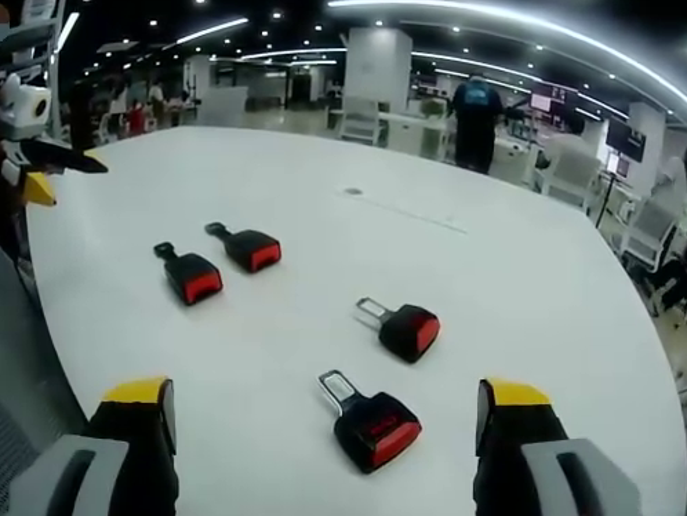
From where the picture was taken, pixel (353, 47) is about 458 centimetres away.
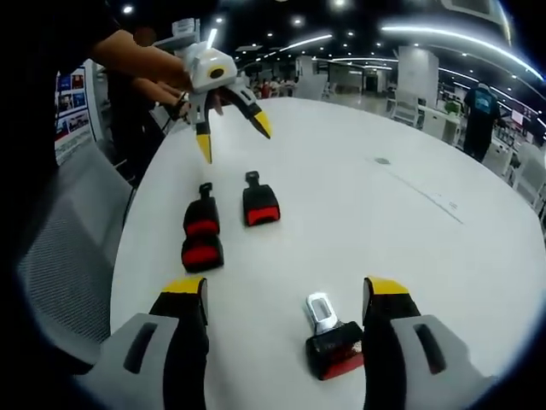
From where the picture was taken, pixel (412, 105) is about 182 centimetres away.
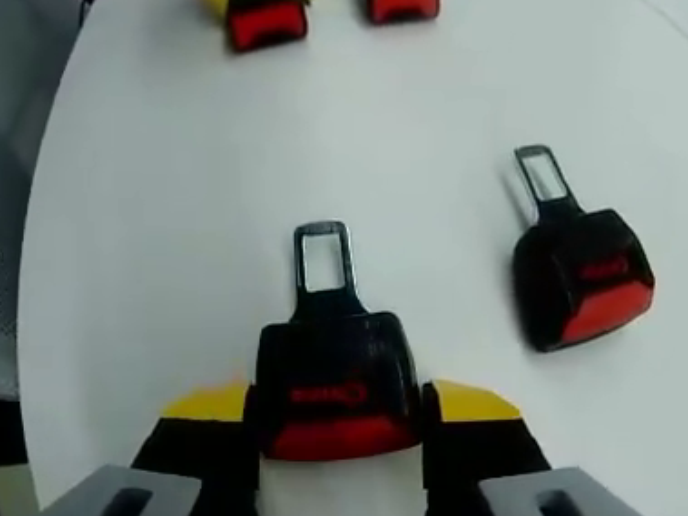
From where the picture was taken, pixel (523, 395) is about 13 centimetres away.
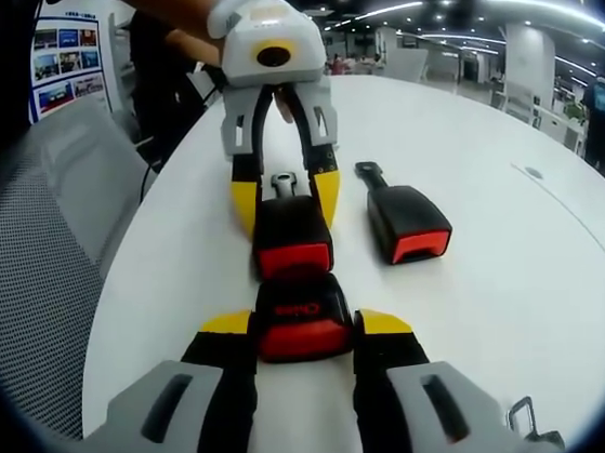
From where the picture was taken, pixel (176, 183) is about 31 centimetres away.
